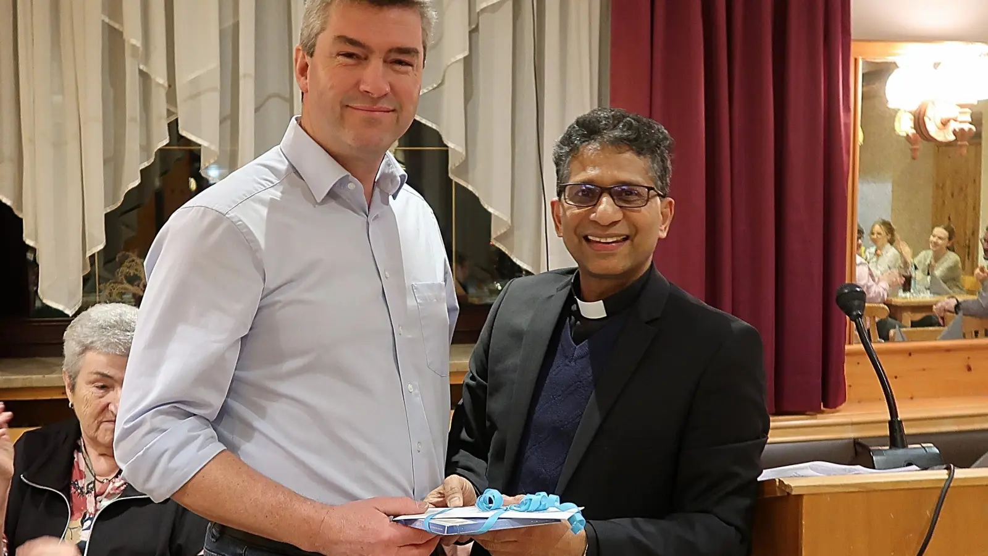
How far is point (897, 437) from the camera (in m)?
1.66
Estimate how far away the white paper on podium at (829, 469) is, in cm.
172.6
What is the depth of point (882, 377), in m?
1.68
